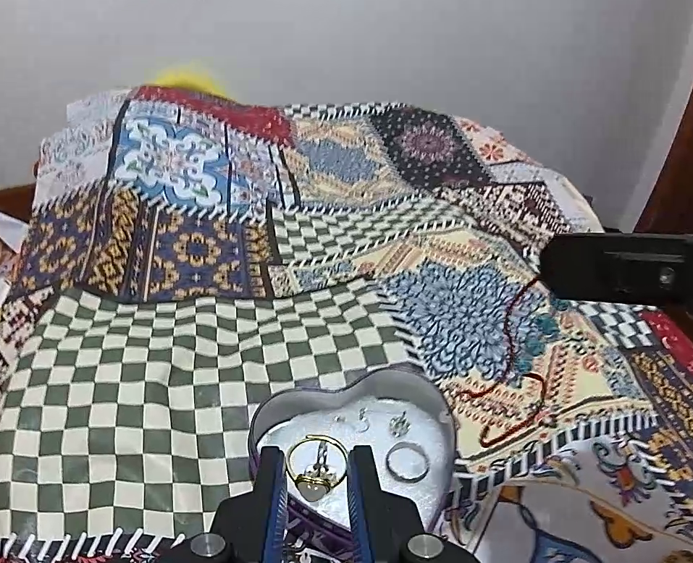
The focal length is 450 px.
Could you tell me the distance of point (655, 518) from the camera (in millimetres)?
167

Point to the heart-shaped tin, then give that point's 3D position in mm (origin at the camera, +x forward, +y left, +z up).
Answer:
(433, 401), at (220, -45, -60)

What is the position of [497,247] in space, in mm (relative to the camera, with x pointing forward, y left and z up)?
(407, -143, 35)

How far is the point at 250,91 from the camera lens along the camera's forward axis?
1.232m

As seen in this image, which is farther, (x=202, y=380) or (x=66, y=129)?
(x=66, y=129)

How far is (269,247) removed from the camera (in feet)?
1.369

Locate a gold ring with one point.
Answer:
(316,471)

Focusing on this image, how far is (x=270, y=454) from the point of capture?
112mm

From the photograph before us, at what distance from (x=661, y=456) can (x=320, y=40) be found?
1.308 metres

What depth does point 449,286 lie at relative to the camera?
0.348m

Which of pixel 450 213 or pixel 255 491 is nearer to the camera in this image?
pixel 255 491

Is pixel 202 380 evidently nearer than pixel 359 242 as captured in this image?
Yes

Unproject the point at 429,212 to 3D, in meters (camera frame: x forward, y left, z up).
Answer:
(0.471, -0.089, 0.075)

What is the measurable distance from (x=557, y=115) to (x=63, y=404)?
6.000 ft

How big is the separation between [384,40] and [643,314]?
1.172m

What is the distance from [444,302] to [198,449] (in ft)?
0.672

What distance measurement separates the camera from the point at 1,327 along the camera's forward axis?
0.282 metres

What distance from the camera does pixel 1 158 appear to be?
41.34 inches

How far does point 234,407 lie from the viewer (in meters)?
0.232
